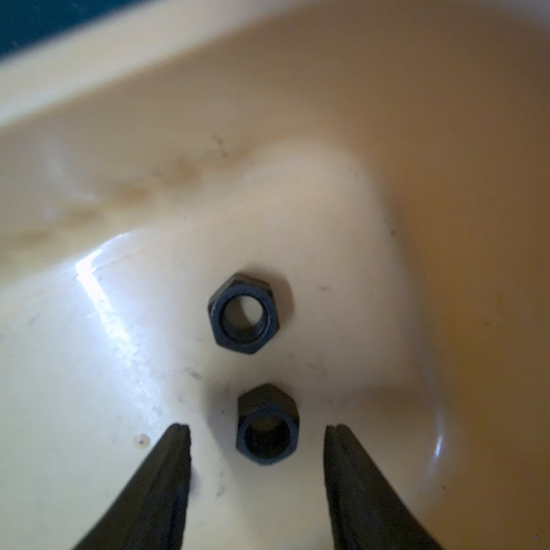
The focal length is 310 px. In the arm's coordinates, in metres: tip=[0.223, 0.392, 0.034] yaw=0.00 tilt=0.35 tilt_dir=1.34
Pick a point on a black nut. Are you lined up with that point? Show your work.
Black nut: at (266, 427)
Going straight down, the gripper lands at: (245, 430)
Error right in the picture ≈ 0.008 m
Error up in the picture ≈ -0.003 m
Picture right, in the arm's axes = (cos(yaw), sin(yaw)) = (cos(0.00), sin(0.00)) = (1.000, 0.000)
Picture up, in the arm's axes = (-sin(yaw), cos(yaw)) = (0.000, 1.000)
Move = error right × picture right + error up × picture up = 0.008 × (1.000, 0.000) + (-0.003) × (0.000, 1.000) = (0.008, -0.003) m
Target = tip + move = (0.223, 0.392) + (0.008, -0.003) = (0.231, 0.389) m
Length of the move = √(0.008² + (-0.003)²) = 0.009 m
Lined up (within 0.02 m)? 0.009 < 0.02, so yes
